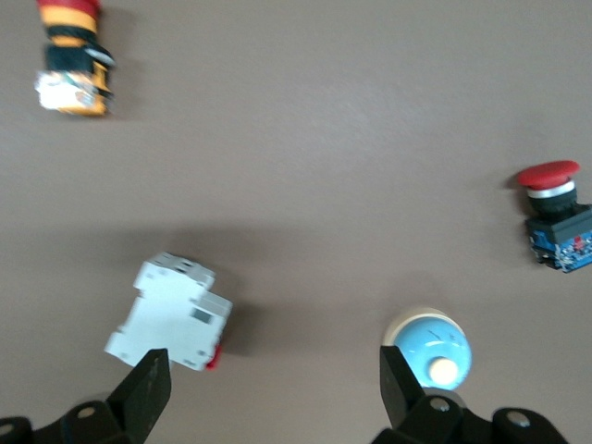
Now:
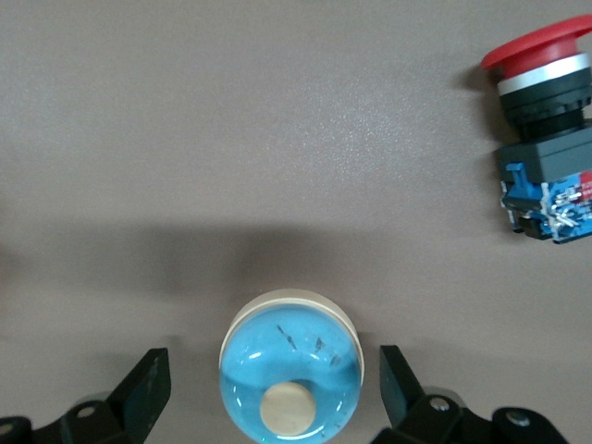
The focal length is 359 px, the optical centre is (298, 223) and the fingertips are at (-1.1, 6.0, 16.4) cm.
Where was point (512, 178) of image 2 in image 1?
[537, 237]
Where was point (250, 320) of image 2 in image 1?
[409, 328]
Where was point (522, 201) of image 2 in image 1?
[544, 249]
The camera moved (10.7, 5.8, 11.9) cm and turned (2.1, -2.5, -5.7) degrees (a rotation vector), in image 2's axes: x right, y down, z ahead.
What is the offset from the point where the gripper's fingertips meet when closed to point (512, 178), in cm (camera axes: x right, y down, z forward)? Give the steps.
In image 1: (537, 237)
Lens distortion: small
With the camera's turn undone = (537, 237) rotated by (-2.1, 2.5, 5.7) degrees = (558, 276)
Shift in y = 276 - 178 = 98 px
Pixels from centre = 276 - 223 = 53 px
Depth = (focal length · move down - pixels from centre · move ahead) / shift = (359 · 5.8 - 53 · 11.9) / 98 = (2082.2 - 630.7) / 98 = 1451.5 / 98 = 14.8 cm
Right of the camera ≈ 9.0 cm
Down from the camera ≈ -1.9 cm
From the fingertips = (right, down, depth) - fingertips = (9.0, -1.9, 14.8) - (-1.1, 6.0, 16.4) = (10.1, -7.9, -1.6) cm
Between the fingers? no
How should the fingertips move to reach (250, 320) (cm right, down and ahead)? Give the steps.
In image 1: (409, 328)
Lens distortion: small
With the camera's turn undone = (409, 328) rotated by (-2.1, 2.5, 5.7) degrees = (416, 356)
Shift in x = 416 - 250 = 166 px
Pixels from centre = 416 - 298 = 118 px
Depth = (focal length · move right - pixels from centre · move ahead) / shift = (359 · 10.7 - 118 · 11.9) / 166 = (3841.3 - 1404.2) / 166 = 2437.1 / 166 = 14.7 cm
Right of the camera = (x - centre x) · depth / focal length = (250 - 298) · 14.7 / 359 = -2.0 cm
Down from the camera = (y - centre y) · depth / focal length = (320 - 223) · 14.7 / 359 = 4.0 cm
From the fingertips = (right, down, depth) - fingertips = (-2.0, 4.0, 14.7) - (-1.1, 6.0, 16.4) = (-0.9, -2.0, -1.7) cm
Between the fingers? no
